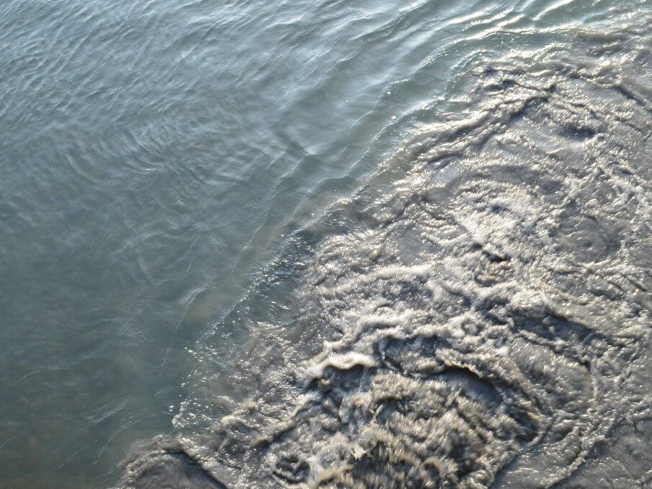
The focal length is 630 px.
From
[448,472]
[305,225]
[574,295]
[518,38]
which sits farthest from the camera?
[518,38]

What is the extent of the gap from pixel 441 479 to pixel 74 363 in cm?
353

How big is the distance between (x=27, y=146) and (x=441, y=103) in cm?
516

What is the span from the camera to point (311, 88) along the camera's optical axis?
7934 millimetres

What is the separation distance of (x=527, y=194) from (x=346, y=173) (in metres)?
1.93

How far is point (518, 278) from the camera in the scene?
5.37 meters

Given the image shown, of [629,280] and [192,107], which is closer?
[629,280]

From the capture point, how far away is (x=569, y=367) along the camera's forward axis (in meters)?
4.76

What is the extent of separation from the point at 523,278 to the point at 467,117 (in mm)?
2357

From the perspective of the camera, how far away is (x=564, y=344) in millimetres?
4898

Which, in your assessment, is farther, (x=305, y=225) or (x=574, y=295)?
(x=305, y=225)

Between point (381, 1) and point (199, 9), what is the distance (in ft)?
9.08

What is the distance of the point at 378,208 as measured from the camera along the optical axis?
6.39 m

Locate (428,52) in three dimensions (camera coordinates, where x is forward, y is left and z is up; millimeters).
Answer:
(7985, -1294, 2429)

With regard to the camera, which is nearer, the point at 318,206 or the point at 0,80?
the point at 318,206

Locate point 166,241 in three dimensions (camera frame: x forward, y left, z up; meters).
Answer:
(6.75, 1.66, 0.03)

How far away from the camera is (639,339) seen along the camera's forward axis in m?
4.80

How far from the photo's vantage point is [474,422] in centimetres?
459

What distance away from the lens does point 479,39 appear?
26.1ft

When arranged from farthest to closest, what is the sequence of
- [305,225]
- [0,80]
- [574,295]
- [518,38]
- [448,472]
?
[0,80] > [518,38] > [305,225] > [574,295] > [448,472]

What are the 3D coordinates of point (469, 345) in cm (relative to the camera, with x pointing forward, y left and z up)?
(502, -115, -81)

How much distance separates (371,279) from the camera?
575 cm

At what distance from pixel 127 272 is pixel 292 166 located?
208 centimetres
